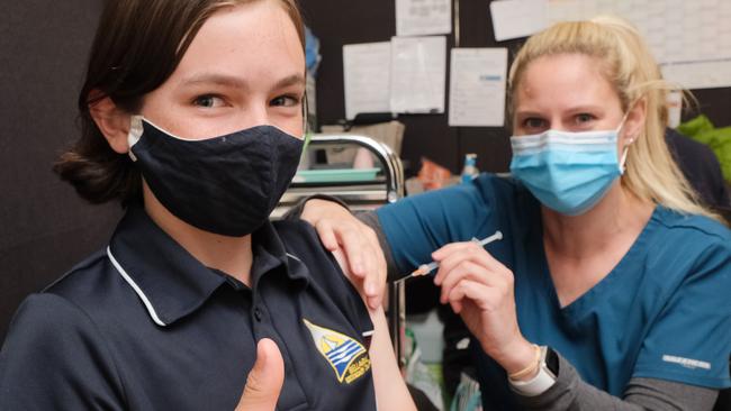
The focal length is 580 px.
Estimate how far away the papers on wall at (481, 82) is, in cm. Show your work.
Edge pixels: (477, 47), (477, 126)
True size ~ 39.1 cm
Size in pixels = 126 - 47 = 79 px
Depth = focal length * true size / size in pixels = 580 * 39.1 / 79 = 287.1 cm
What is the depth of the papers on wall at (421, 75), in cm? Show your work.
Edge pixels: (418, 36), (418, 113)
True size ~ 38.3 cm
Size in pixels = 113 - 36 = 77 px
Depth = focal length * true size / size in pixels = 580 * 38.3 / 77 = 288.5 cm
